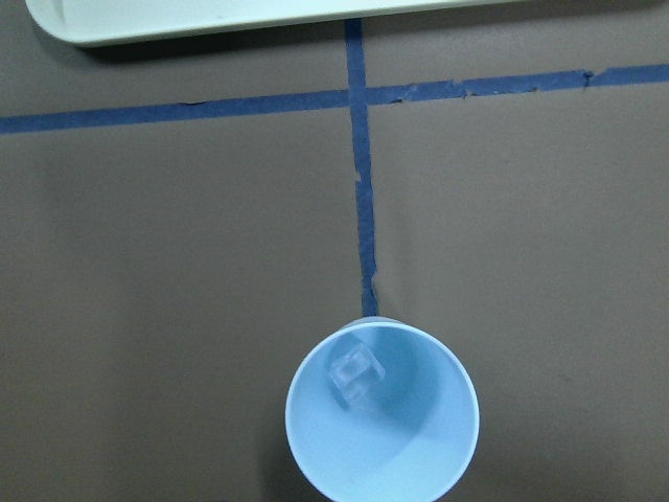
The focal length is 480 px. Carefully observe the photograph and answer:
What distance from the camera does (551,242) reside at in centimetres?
26.7

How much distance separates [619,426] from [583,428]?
1.9 centimetres

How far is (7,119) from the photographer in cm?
28.1

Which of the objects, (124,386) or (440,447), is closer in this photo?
(440,447)

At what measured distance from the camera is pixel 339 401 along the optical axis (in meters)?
0.26

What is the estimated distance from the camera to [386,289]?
272mm

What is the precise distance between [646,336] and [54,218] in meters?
0.34

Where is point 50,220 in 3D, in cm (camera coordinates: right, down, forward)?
(-16.6, -1.7, 28.1)

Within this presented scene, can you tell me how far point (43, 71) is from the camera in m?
0.28

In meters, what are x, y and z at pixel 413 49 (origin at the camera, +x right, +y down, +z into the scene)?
(0.043, -0.111, 0.269)

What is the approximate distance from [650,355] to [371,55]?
0.23 metres

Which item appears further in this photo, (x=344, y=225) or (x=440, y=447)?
(x=344, y=225)

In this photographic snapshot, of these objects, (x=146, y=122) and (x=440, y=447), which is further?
(x=146, y=122)

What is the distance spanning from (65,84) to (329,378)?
226mm

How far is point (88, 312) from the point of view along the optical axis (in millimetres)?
281

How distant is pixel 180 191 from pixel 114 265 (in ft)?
0.19

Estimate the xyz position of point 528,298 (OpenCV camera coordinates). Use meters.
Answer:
(0.107, 0.027, 0.268)

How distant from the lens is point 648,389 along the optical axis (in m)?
0.27

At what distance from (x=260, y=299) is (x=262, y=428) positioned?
0.242ft

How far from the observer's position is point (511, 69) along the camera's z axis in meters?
0.27

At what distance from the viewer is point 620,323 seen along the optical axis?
0.872 feet
